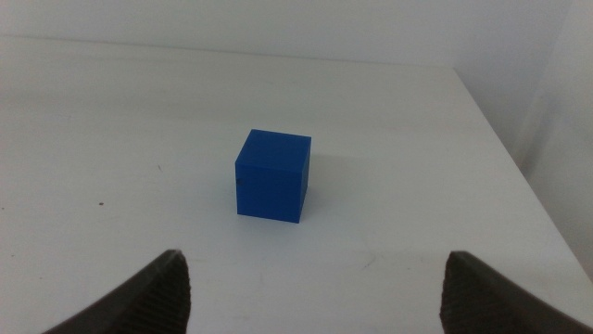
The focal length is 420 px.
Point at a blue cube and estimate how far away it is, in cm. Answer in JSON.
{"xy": [271, 174], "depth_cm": 30.0}
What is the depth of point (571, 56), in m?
0.552
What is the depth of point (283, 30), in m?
0.599
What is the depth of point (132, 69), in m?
0.557
